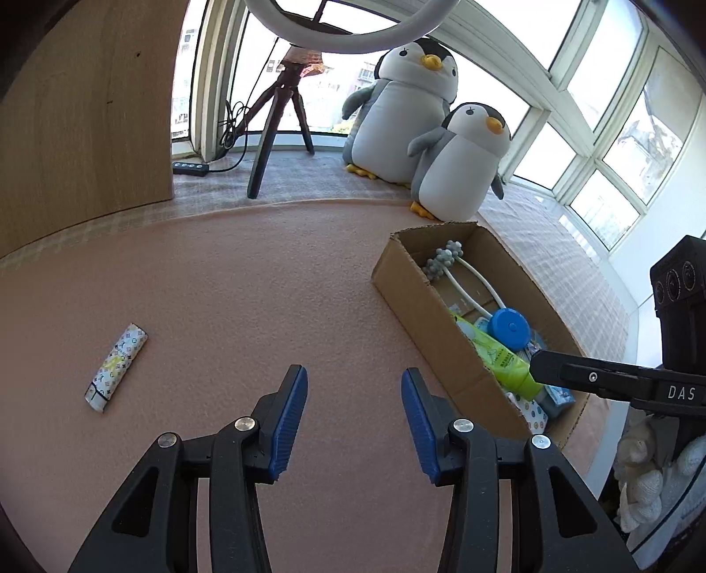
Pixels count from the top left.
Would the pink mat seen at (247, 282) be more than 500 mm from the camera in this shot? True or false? false
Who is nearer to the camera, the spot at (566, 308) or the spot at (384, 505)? spot at (384, 505)
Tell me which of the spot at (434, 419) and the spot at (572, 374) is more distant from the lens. spot at (572, 374)
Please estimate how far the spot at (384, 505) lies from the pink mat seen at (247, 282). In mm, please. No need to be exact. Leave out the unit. 230
